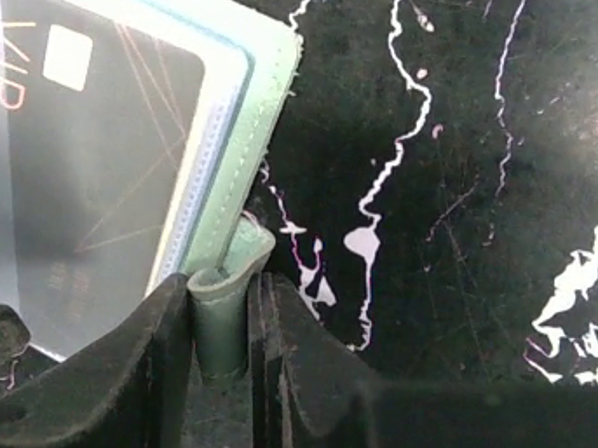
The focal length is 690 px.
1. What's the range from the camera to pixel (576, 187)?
12.4 cm.
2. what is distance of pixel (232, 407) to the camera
17.1 cm.
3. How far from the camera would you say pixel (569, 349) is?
13.7 cm.
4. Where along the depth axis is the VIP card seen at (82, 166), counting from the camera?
14.3 cm.
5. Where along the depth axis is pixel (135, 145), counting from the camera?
13.9 cm.
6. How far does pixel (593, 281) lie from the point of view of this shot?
13.0 cm.
